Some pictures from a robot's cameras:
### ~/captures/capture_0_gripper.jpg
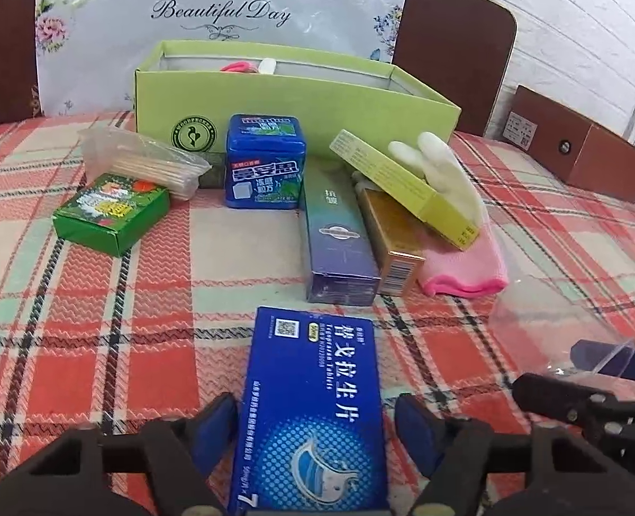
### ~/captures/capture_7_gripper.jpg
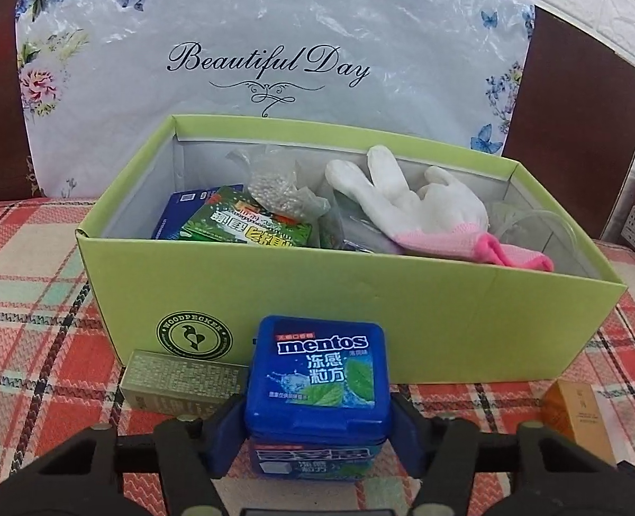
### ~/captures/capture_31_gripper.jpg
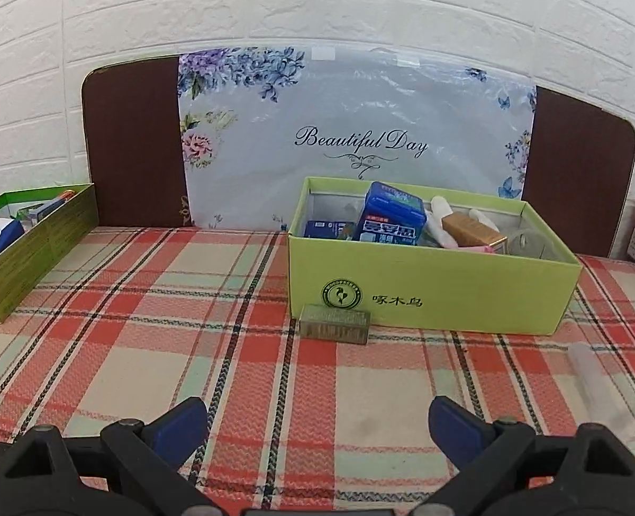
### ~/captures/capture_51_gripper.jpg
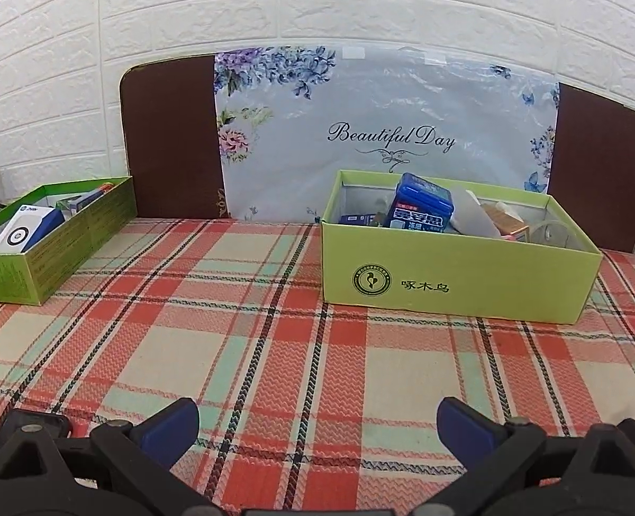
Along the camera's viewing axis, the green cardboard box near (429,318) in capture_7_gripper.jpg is 17.1 centimetres out.
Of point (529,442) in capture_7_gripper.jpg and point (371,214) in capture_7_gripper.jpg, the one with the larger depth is point (371,214) in capture_7_gripper.jpg.
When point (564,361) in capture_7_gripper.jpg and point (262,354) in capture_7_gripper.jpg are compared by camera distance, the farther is point (564,361) in capture_7_gripper.jpg.
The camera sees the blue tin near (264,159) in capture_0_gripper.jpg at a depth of 25.8 centimetres.
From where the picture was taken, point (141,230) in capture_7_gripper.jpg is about 20.8 centimetres away.
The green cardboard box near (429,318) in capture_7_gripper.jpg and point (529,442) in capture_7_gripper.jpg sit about 9.7 centimetres from each other.
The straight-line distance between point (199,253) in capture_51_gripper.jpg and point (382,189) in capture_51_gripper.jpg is 24.0 centimetres.
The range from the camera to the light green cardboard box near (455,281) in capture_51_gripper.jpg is 34.5 centimetres.
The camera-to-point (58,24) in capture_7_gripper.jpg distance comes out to 24.5 centimetres.
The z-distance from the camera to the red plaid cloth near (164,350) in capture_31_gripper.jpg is 31.8 centimetres.
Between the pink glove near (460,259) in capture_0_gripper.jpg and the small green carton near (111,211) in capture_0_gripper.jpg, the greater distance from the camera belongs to the pink glove.
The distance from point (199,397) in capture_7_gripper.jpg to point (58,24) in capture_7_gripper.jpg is 33.6 centimetres.
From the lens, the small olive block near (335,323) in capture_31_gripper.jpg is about 33.0 centimetres away.
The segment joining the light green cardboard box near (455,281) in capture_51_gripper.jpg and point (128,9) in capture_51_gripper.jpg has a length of 59.8 centimetres.
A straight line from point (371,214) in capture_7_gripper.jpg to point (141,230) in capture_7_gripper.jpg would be 12.9 centimetres long.
